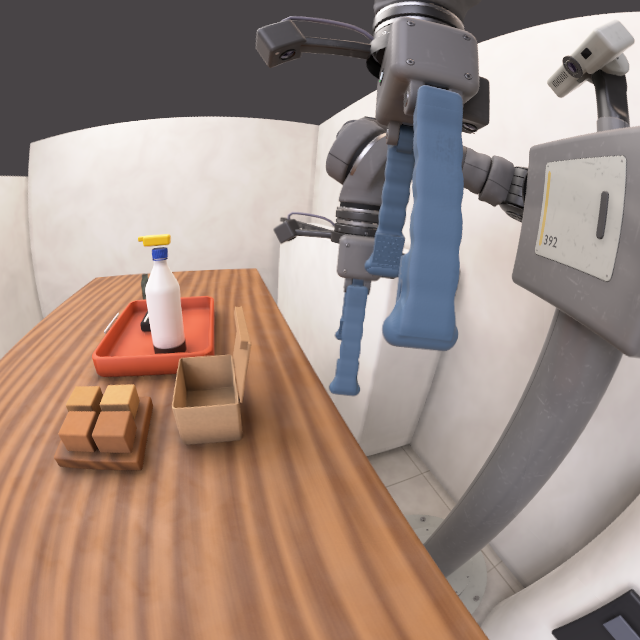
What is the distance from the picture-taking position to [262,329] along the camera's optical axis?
718 millimetres

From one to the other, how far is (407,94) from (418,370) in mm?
1165

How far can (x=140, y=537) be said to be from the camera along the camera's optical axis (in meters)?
0.202

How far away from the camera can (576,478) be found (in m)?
0.518

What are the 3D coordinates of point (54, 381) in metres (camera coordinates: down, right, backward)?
(0.125, -0.540, -0.393)

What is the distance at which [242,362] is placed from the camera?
0.354 meters

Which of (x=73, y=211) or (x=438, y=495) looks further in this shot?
(x=73, y=211)

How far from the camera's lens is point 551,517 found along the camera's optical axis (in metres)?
0.562

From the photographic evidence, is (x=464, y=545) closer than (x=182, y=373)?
No

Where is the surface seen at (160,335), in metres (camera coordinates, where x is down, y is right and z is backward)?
(0.031, -0.318, -0.509)

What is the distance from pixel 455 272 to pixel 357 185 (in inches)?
7.87

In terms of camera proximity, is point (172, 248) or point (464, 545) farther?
point (172, 248)

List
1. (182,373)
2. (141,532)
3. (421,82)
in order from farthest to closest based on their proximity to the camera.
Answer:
(182,373), (141,532), (421,82)

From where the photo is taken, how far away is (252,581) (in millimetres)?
189

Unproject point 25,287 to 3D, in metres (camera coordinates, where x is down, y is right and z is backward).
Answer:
(-0.319, -2.895, -1.723)

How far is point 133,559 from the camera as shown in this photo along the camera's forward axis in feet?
0.574

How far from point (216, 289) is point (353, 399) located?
0.750 m

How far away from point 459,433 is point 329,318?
2.771 feet

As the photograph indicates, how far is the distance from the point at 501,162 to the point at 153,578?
0.825m

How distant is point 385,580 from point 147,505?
276mm

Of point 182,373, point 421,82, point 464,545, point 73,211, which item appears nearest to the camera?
point 421,82

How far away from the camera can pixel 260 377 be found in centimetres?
52.4

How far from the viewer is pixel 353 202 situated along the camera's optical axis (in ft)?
0.929
